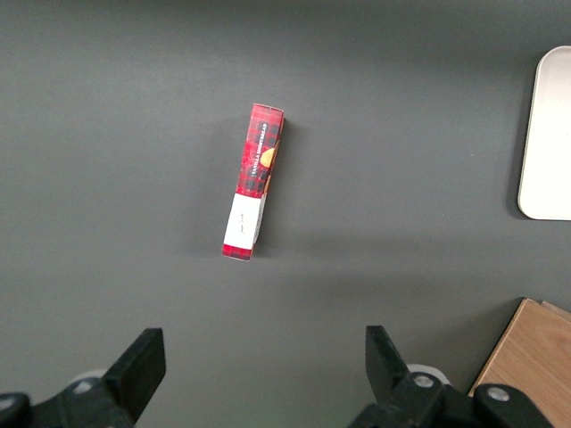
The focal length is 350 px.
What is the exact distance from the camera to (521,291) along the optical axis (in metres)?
0.59

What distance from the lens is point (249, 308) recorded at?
58.4 centimetres

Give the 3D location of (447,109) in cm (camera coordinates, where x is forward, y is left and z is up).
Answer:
(53.6, -24.8, 17.1)

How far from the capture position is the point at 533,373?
0.53 metres

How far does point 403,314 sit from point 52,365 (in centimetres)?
61.6

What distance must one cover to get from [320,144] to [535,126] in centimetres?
34.1

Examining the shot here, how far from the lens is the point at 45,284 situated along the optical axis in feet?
1.87

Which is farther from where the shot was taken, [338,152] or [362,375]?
[362,375]

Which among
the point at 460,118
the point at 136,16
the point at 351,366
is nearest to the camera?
the point at 136,16

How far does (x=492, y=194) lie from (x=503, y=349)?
26.4 cm

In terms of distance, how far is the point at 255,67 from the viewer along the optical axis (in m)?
0.52

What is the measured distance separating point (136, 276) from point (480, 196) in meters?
0.58

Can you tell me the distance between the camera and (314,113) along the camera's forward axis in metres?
0.53

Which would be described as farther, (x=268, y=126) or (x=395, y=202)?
(x=395, y=202)

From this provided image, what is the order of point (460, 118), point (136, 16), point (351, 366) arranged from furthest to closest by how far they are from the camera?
point (351, 366) > point (460, 118) > point (136, 16)

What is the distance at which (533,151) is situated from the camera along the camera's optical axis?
1.799ft

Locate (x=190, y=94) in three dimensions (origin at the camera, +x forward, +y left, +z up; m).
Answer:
(0.521, 0.147, 0.188)

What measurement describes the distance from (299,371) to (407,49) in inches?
21.92

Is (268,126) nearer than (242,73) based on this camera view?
Yes

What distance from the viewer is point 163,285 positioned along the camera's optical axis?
0.57m

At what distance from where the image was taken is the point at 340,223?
22.18 inches

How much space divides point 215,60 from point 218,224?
25.0cm

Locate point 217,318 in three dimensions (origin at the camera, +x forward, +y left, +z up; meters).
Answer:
(0.587, 0.120, -0.170)
